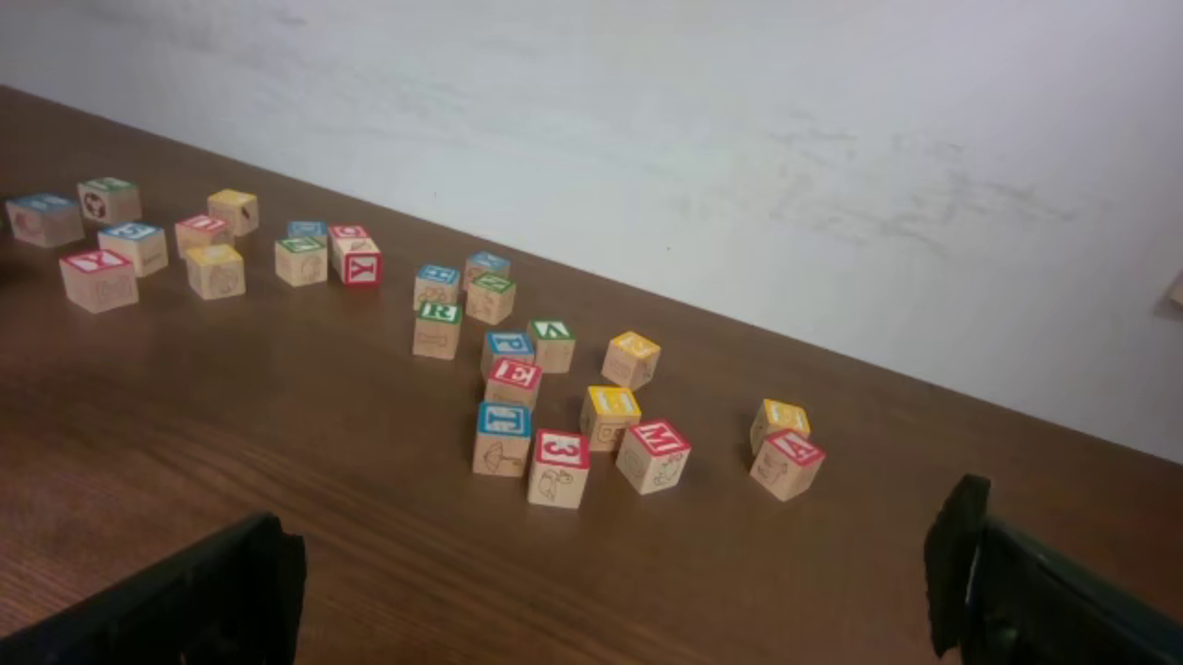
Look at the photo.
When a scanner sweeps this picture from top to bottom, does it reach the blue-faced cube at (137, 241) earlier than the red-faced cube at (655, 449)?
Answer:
yes
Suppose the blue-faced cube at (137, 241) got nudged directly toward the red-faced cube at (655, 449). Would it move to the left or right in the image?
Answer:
right
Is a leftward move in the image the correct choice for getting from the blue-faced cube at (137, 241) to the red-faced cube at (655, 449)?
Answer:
no
